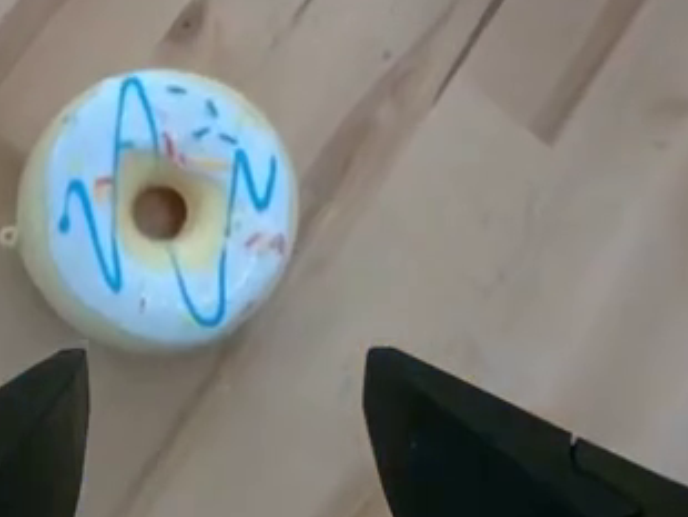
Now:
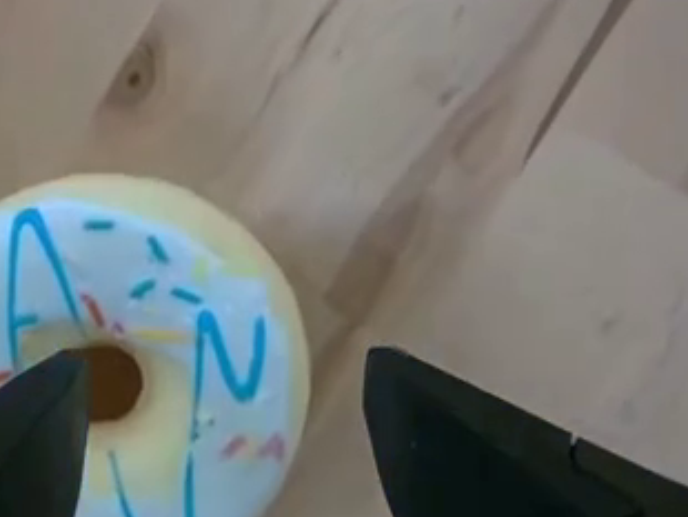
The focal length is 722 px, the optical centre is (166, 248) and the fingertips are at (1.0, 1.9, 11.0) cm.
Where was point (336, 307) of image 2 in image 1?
[311, 189]
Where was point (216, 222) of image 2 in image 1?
[245, 103]
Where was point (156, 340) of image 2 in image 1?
[206, 168]
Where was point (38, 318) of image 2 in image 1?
[133, 144]
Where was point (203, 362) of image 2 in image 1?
[236, 183]
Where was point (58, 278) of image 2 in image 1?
[148, 120]
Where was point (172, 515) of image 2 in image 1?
[210, 286]
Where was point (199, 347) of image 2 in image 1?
[234, 173]
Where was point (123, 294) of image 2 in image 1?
[188, 134]
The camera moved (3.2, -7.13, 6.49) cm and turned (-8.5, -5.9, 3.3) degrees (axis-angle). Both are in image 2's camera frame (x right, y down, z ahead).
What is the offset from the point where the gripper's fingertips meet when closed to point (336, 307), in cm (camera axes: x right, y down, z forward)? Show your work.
In image 1: (311, 189)
Lens distortion: small
With the camera's turn undone = (311, 189) rotated by (8.5, 5.9, -3.3) degrees = (388, 65)
Parallax in y = 65 - 307 = -242 px
Pixels from centre = 65 - 248 = -183 px
Depth = (focal length × move down - pixels from centre × move ahead) / parallax = (722 × (-7.13) - (-183) × 6.49) / (-242) = (-5147.86 - (-1187.67)) / (-242) = -3960.19 / (-242) = 16.4 cm
Right of the camera = (x - centre x) × depth / focal length = (336 - 166) × 16.4 / 722 = 3.9 cm
Down from the camera = (y - centre y) × depth / focal length = (307 - 248) × 16.4 / 722 = 1.3 cm
Offset = (right, down, depth) - fingertips = (3.9, 1.3, 16.4) - (1.0, 1.9, 11.0) = (2.9, -0.6, 5.4) cm
Between the fingers? no
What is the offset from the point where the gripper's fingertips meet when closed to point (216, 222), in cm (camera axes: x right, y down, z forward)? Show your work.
In image 1: (245, 103)
Lens distortion: small
With the camera's turn undone = (245, 103) rotated by (8.5, 5.9, -3.3) degrees = (314, -23)
Parallax in y = -23 - 222 = -245 px
Pixels from centre = -23 - 248 = -271 px
Depth = (focal length × move down - pixels from centre × move ahead) / parallax = (722 × (-7.13) - (-271) × 6.49) / (-245) = (-5147.86 - (-1758.79)) / (-245) = -3389.07 / (-245) = 13.8 cm
Right of the camera = (x - centre x) × depth / focal length = (216 - 166) × 13.8 / 722 = 1.0 cm
Down from the camera = (y - centre y) × depth / focal length = (222 - 248) × 13.8 / 722 = -0.5 cm
Offset = (right, down, depth) - fingertips = (1.0, -0.5, 13.8) - (1.0, 1.9, 11.0) = (0.0, -2.4, 2.8) cm
Between the fingers? no
